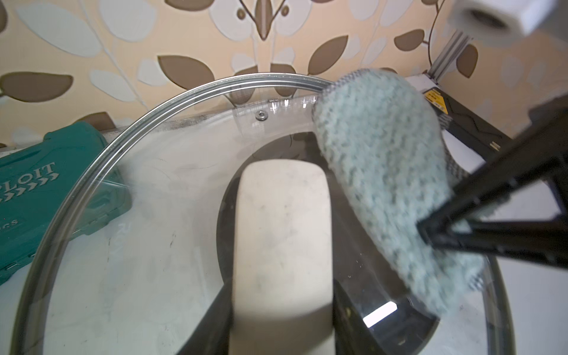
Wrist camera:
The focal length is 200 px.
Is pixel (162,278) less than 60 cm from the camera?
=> Yep
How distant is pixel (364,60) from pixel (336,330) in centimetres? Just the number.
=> 62.7
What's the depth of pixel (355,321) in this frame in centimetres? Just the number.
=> 6.9
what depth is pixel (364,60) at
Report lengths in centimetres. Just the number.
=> 55.0
